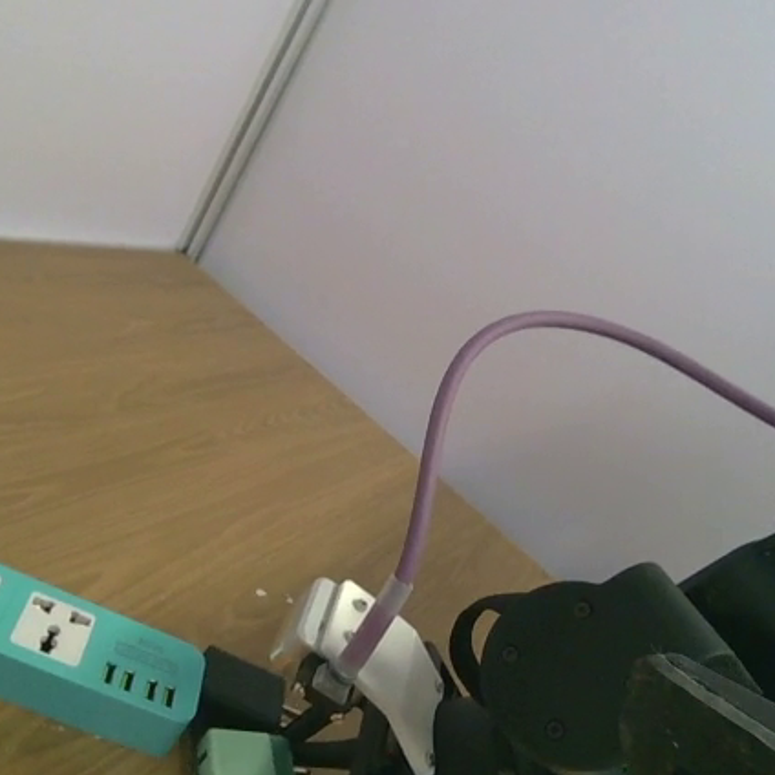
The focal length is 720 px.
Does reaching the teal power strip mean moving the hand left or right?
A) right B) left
B
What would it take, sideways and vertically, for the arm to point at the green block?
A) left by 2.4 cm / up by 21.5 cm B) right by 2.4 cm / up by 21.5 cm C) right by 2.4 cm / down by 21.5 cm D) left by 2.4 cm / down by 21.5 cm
D
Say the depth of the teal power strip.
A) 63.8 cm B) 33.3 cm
B
